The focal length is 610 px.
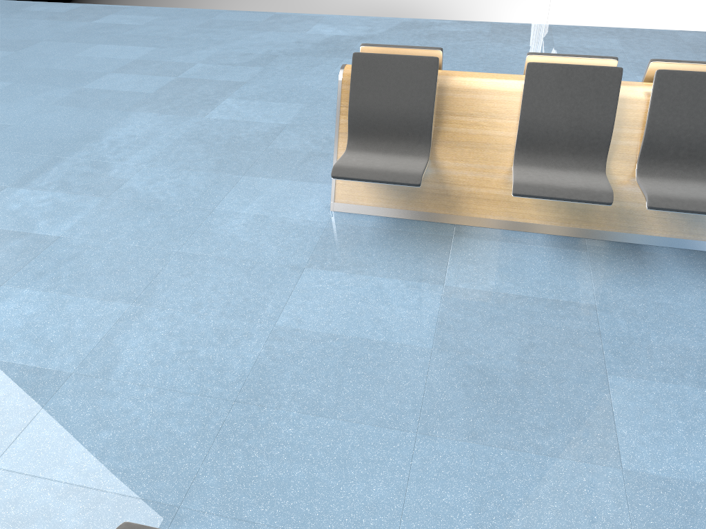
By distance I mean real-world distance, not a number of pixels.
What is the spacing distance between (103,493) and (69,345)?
874 mm

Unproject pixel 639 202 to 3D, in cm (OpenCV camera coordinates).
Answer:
(159, -35, 339)

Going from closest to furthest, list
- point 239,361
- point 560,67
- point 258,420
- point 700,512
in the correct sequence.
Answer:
point 700,512, point 258,420, point 239,361, point 560,67

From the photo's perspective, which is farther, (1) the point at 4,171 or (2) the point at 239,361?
(1) the point at 4,171

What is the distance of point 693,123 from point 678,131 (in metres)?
0.08

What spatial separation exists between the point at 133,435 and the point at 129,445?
0.05 m

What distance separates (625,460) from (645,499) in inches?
6.4

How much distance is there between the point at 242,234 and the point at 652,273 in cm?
225

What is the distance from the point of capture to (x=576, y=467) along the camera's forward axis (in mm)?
2192

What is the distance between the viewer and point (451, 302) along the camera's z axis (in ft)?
9.84

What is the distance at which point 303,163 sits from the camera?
4357 millimetres

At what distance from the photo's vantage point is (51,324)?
288cm

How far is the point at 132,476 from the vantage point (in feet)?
7.12

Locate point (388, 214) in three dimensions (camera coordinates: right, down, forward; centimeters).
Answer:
(22, -30, 370)

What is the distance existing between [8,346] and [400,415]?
1782 mm

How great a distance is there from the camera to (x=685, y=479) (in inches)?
84.5

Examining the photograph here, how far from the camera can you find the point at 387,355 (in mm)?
2685

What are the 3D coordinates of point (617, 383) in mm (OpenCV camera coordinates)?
(1098, 494, 2538)

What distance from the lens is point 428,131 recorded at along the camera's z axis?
349cm

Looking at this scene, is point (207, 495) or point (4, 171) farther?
point (4, 171)

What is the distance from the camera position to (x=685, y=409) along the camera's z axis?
242 cm

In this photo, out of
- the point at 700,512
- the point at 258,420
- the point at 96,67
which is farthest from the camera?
the point at 96,67

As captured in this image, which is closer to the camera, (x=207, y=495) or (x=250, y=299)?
(x=207, y=495)
